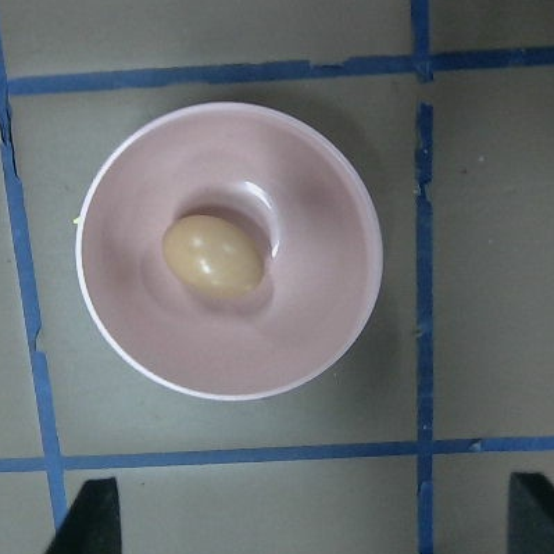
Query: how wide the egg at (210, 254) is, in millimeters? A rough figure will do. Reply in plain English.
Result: Something like 57 millimeters.
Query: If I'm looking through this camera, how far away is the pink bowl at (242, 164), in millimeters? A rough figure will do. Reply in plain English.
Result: Around 358 millimeters.
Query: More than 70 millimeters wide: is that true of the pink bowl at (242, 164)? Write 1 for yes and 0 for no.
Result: 1
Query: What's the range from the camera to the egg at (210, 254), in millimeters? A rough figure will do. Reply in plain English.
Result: Looks like 344 millimeters.
